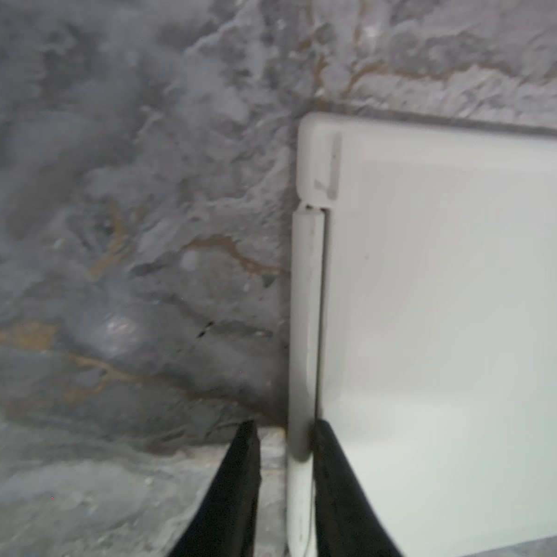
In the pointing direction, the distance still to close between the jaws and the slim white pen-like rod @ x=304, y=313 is 1.3 cm.
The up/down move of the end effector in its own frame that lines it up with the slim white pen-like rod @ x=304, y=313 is 3.6 cm up.
